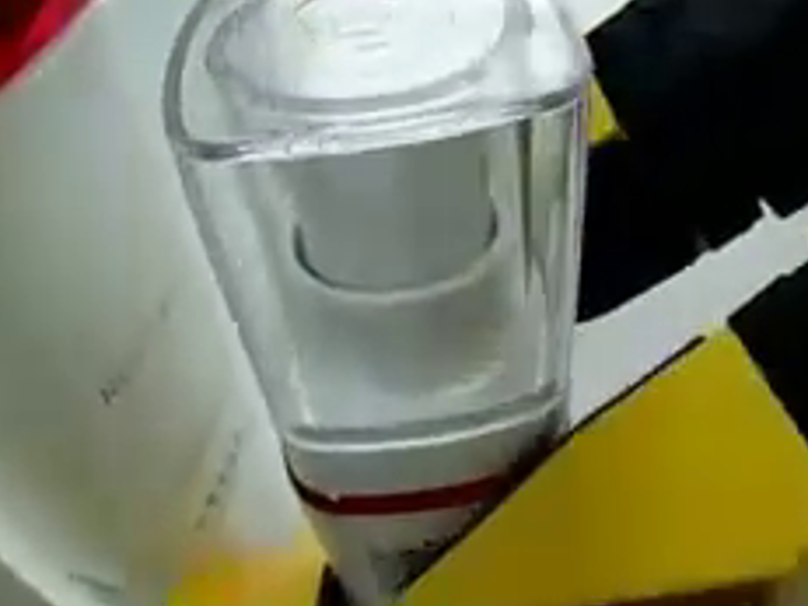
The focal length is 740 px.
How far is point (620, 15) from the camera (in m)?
0.088
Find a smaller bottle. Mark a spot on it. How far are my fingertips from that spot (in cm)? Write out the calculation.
Where the fingertips would meet: pixel (404, 520), depth ≈ 12.4 cm
Smaller bottle: pixel (376, 120), depth ≈ 4.9 cm
Forward = object depth − fingertip depth = 4.9 − 12.4 = -7.5 cm
Right of the fingertips ≈ 0.0 cm
Down from the fingertips ≈ -5.8 cm
Straight-line distance = √(forward² + right² + down²) = √((-7.5)² + 0.0² + (-5.8)²) = 9.5 cm
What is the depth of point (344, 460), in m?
0.064
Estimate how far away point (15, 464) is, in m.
0.067
